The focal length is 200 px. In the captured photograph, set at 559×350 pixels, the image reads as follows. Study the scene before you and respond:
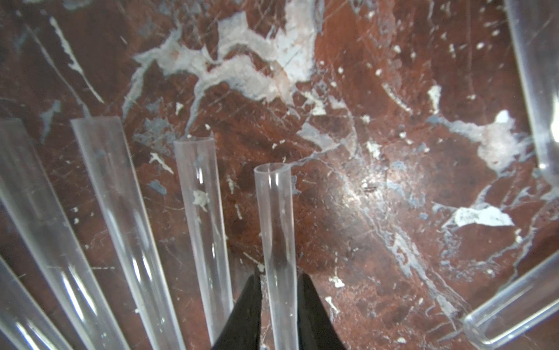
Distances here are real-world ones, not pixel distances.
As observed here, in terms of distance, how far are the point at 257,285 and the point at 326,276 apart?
0.037 m

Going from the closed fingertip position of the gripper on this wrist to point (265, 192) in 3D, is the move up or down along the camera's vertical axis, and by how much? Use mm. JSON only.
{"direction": "up", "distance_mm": 43}

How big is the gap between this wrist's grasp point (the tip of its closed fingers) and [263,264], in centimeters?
1.3

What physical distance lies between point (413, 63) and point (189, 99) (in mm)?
90

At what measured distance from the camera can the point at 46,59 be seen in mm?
80

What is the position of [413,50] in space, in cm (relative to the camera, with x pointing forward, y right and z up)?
(7.4, 5.1, 4.4)

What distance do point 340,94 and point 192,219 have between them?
0.282ft

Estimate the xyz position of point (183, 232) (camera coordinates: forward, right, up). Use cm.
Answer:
(9.9, -4.8, -2.8)

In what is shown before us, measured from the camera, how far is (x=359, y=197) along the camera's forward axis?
0.091 meters

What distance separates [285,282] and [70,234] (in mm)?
115

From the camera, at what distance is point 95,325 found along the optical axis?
11.8cm

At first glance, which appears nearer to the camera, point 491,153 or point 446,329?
point 491,153

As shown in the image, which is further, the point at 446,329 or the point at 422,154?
the point at 446,329

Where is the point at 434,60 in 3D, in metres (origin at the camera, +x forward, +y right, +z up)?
(0.075, 0.060, 0.041)

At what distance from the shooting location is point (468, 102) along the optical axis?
7.8 cm

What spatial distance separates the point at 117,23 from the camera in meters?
0.075

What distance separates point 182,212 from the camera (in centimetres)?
9.6

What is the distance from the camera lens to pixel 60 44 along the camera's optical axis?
0.256 feet

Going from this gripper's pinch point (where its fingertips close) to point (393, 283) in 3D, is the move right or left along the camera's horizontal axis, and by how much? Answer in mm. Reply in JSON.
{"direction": "right", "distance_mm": 60}

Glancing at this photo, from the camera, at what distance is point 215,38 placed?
76mm

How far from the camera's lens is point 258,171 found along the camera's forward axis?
0.089 metres

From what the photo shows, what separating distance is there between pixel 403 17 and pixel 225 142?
0.267 ft

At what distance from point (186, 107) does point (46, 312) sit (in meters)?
0.149

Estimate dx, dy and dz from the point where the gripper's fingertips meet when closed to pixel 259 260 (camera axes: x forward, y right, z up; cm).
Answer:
(0.7, -1.0, 0.9)
